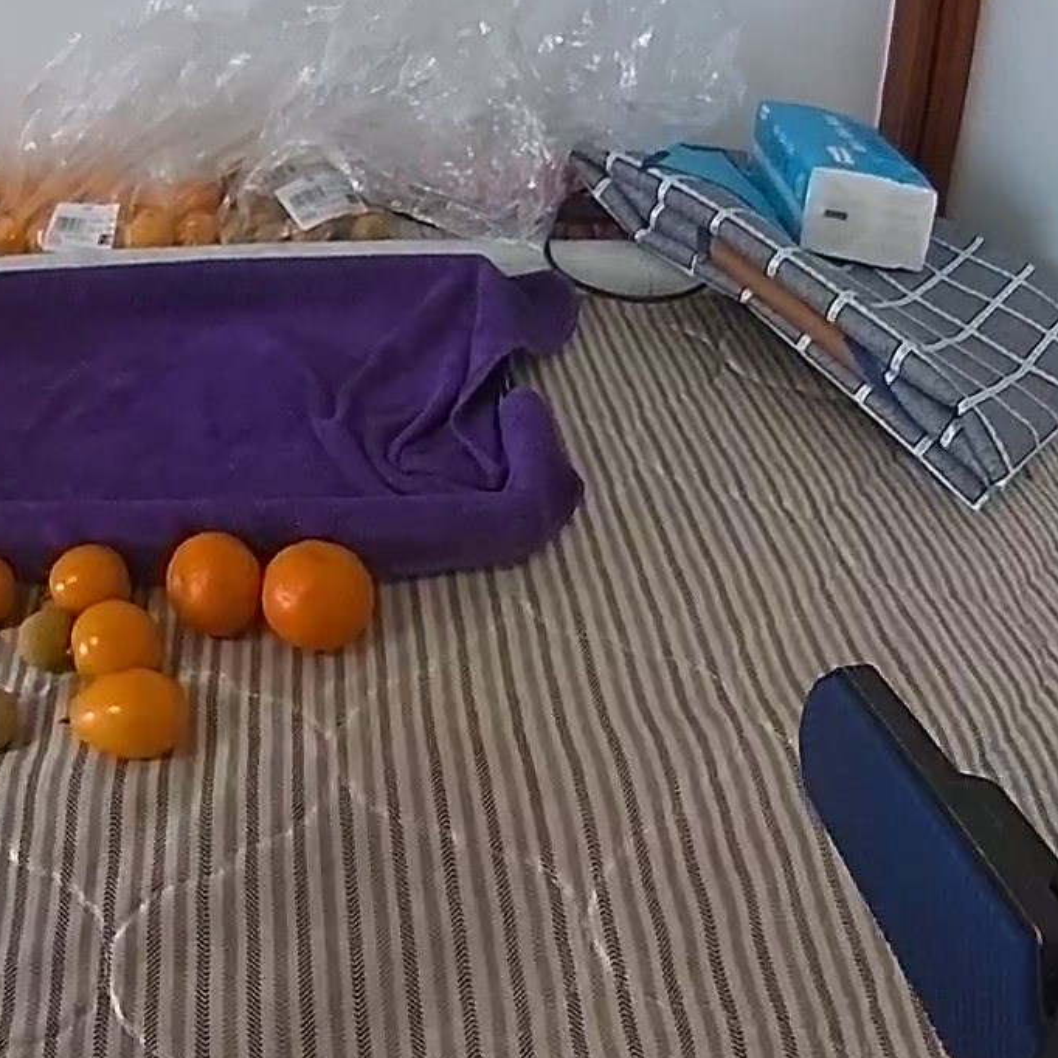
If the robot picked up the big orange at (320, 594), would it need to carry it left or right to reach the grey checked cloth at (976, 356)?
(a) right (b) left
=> (a)
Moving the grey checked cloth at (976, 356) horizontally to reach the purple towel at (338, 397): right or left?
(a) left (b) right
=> (a)
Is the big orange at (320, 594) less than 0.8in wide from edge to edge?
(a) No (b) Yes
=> (a)
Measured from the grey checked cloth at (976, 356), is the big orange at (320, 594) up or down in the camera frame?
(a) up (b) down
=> (b)
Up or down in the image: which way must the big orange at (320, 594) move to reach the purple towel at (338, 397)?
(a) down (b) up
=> (b)
